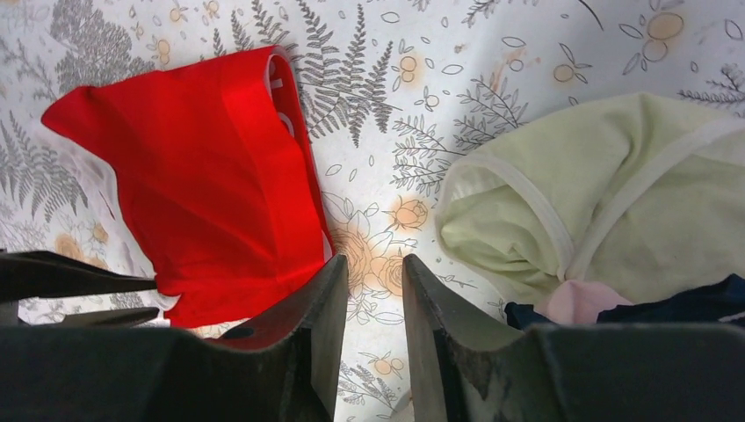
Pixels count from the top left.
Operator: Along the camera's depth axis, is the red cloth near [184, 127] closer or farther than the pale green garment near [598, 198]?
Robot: farther
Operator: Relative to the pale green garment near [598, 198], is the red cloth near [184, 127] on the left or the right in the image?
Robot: left
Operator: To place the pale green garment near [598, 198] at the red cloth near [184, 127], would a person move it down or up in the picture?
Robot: up
